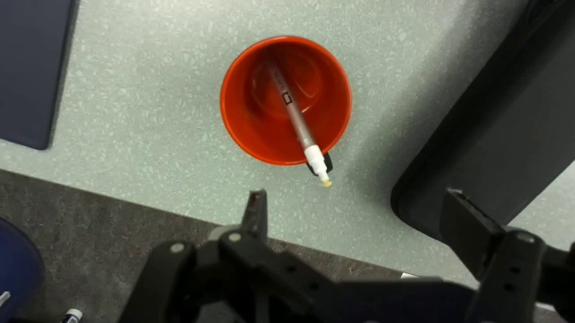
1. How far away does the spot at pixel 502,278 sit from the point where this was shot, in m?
0.087
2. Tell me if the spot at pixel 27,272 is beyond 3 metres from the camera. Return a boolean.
False
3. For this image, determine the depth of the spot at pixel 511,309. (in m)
0.074
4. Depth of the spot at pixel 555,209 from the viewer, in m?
0.360
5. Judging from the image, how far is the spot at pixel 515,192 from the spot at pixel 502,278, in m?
0.237
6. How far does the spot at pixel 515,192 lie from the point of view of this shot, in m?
0.280
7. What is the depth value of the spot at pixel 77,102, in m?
0.307
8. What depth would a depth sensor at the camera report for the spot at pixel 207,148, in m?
0.326
